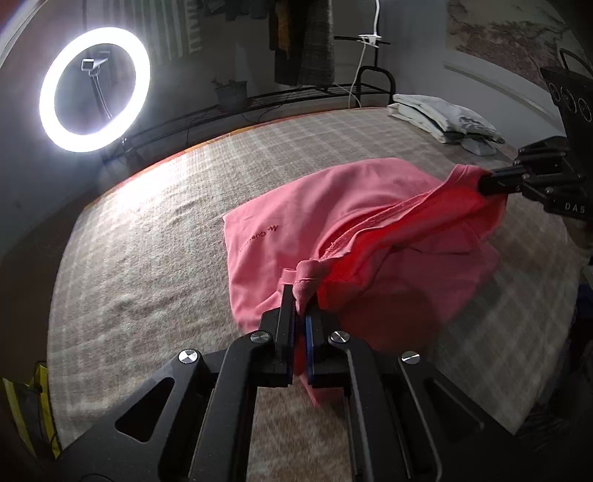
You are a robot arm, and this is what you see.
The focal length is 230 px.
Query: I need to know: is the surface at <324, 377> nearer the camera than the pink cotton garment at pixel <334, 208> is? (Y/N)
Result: Y
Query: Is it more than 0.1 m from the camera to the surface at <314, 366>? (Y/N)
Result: N
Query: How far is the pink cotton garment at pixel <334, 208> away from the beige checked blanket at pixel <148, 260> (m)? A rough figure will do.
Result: 0.21 m
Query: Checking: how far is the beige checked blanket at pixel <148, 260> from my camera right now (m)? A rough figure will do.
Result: 0.22 m
